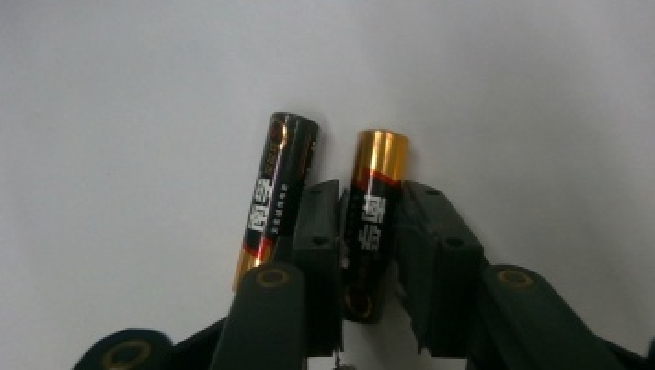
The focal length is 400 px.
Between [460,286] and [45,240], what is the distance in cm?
12.3

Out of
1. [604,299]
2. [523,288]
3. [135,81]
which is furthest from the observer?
[135,81]

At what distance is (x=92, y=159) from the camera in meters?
0.125

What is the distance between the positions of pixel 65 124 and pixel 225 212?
6.0 centimetres

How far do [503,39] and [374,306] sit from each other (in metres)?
0.085

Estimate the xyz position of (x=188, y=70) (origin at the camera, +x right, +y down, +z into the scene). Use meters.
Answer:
(-0.043, -0.036, 0.126)

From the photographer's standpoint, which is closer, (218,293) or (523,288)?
(523,288)

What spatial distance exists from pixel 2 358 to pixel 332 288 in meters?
0.116

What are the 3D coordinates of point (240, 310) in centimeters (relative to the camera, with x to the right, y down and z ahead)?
(-1.3, 1.9, 6.1)

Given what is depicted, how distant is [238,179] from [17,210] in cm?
7.2

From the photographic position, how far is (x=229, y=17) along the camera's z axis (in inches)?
4.97

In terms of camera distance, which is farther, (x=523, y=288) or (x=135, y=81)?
(x=135, y=81)

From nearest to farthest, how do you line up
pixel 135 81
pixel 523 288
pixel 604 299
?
pixel 523 288
pixel 604 299
pixel 135 81

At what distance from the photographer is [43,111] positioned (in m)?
0.129

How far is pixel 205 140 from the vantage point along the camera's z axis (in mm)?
122

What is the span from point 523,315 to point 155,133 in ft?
0.364

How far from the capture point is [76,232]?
0.123m

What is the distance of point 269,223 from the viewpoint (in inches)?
4.04

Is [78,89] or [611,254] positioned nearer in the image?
[611,254]

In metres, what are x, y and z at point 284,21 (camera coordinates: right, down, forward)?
(-0.013, -0.050, 0.124)

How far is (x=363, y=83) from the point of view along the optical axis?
0.120m

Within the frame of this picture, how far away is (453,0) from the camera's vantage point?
0.120 metres

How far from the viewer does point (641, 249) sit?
0.352ft
